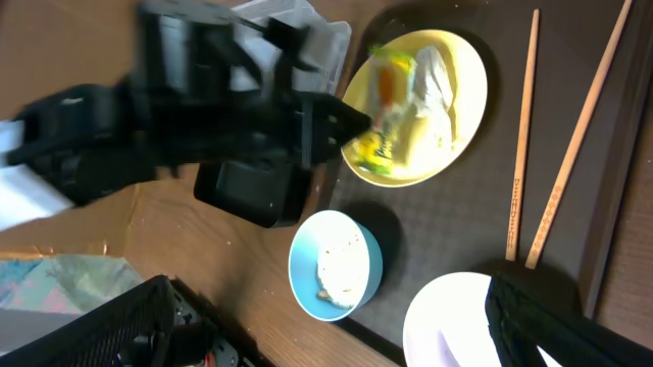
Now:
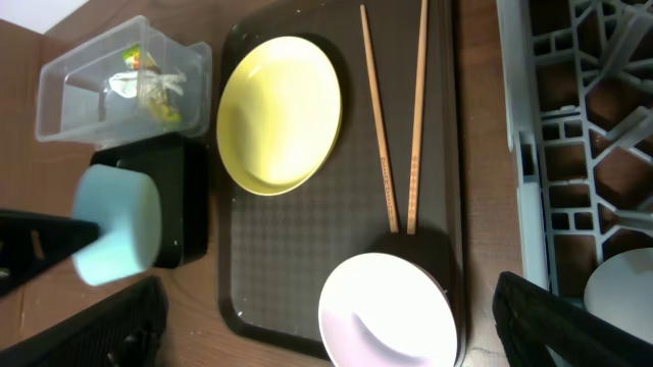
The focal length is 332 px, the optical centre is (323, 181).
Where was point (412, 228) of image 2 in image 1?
[533, 263]
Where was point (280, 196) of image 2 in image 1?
[388, 189]
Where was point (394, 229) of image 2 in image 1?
[510, 257]
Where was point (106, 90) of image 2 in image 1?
hidden
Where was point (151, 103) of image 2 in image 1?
hidden
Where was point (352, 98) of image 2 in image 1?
[497, 108]
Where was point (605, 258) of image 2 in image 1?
out of view
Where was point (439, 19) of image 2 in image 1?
[638, 39]
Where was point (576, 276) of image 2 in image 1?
out of view
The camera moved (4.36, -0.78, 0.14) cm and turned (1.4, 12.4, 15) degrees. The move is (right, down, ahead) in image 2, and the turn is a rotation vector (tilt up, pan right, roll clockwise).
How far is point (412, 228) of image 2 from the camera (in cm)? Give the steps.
Match in image 1: (533, 263)
Lens distortion: small
Without the rotation = (533, 263) rotated by (-1.4, -12.4, -15) degrees = (458, 220)
Shift in x = 458 - 412 = 46 px
Pixels from centre = 458 - 323 = 135 px
Depth = (focal length * move right - pixels from centre * move ahead) / shift = (332 * 4.36 - 135 * 0.14) / 46 = (1447.52 - 18.9) / 46 = 1428.62 / 46 = 31.1 cm
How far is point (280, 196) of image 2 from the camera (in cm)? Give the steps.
Match in image 1: (388, 189)
Lens distortion: small
Without the rotation = (388, 189) rotated by (-1.4, -12.4, -15) degrees = (317, 189)
Shift in x = 317 - 280 = 37 px
Pixels from centre = 317 - 323 = -6 px
Depth = (focal length * move right - pixels from centre * move ahead) / shift = (332 * 4.36 - (-6) * 0.14) / 37 = (1447.52 - (-0.84)) / 37 = 1448.36 / 37 = 39.1 cm
